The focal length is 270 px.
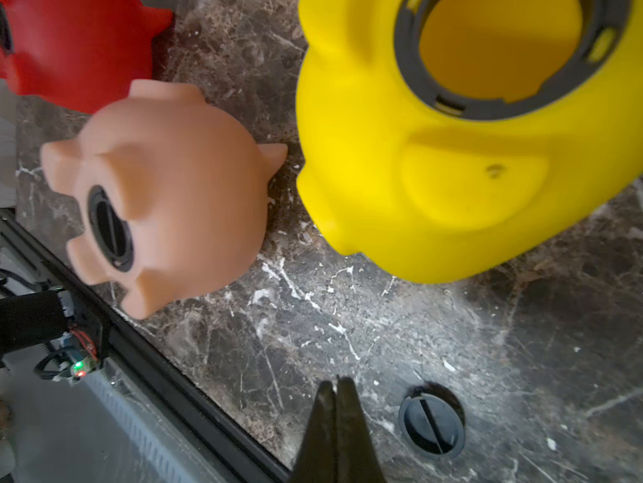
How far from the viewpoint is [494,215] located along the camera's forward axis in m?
0.050

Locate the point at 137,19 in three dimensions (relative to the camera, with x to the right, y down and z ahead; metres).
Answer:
(-0.152, -0.171, 0.232)

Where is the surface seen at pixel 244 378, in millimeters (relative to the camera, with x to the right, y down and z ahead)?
(-68, 114, 245)

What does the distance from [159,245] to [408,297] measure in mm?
139

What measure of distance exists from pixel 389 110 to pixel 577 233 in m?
0.122

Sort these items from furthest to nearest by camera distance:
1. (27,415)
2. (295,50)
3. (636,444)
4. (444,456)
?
1. (27,415)
2. (295,50)
3. (444,456)
4. (636,444)

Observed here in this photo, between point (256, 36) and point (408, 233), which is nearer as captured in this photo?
point (408, 233)

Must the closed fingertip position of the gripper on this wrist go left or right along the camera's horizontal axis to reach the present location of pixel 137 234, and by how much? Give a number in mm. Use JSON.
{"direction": "left", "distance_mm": 93}

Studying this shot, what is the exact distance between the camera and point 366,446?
0.065 meters

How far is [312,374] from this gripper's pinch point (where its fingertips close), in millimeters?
121

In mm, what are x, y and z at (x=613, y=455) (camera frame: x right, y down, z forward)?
(140, 95, 121)

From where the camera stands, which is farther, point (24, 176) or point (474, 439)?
point (24, 176)

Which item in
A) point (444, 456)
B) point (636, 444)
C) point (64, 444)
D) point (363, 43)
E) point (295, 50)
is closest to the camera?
point (363, 43)

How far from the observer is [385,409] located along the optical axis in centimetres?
17.9

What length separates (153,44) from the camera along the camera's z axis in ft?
0.899

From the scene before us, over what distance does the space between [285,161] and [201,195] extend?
0.083 meters

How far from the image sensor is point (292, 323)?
213 mm

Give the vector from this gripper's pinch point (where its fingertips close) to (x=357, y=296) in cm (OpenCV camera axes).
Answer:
(1.9, -1.5, 8.8)

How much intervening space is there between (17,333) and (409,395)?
1.499 feet

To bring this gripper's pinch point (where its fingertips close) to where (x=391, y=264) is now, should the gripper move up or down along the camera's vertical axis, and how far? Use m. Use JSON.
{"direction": "up", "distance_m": 0.043}

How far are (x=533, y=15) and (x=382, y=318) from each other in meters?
0.150

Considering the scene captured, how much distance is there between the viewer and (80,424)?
425 mm

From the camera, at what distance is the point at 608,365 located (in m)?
0.120

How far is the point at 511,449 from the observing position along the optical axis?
0.469ft

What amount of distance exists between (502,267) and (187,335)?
283 mm

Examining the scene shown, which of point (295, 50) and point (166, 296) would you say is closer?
point (166, 296)

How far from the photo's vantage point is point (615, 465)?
12.1cm
